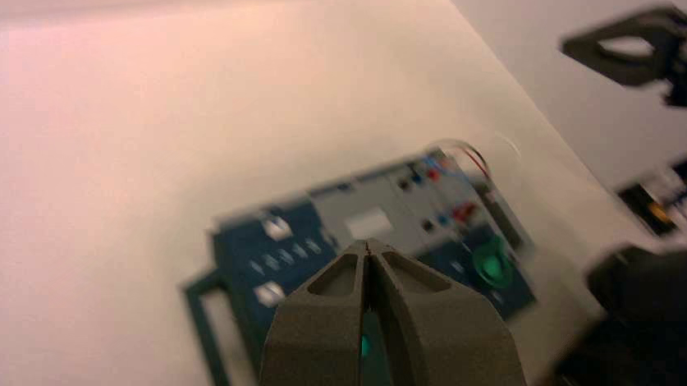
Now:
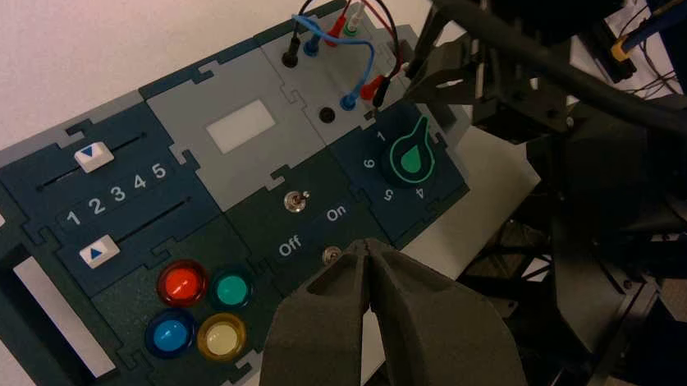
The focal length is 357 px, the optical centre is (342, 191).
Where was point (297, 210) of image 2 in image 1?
hidden
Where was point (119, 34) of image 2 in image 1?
[282, 155]
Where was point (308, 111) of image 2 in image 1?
[414, 221]
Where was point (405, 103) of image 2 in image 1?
[484, 225]
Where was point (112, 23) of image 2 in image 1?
[279, 148]
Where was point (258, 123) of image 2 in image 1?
[380, 224]
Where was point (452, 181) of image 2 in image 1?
[523, 291]
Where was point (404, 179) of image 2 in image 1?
[486, 280]
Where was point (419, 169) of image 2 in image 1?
[498, 275]
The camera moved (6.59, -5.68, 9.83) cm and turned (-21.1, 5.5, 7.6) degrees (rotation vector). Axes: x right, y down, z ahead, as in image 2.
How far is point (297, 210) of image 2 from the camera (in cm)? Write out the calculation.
Same point in image 1: hidden, so can't triangulate
Estimated depth ≈ 28.3 cm
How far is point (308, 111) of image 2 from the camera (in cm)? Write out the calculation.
Same point in image 1: (414, 221)
Lens distortion: small
With the camera's turn undone = (414, 221) rotated by (21.1, -5.5, -7.6) degrees = (375, 79)
Shift in x = 375 - 308 = 67 px
Pixels from centre = 375 - 342 = 33 px
Depth = (focal length · move right - pixels from centre · move ahead) / shift = (357 · 6.59 - 33 · 9.83) / 67 = (2352.63 - 324.39) / 67 = 2028.24 / 67 = 30.3 cm
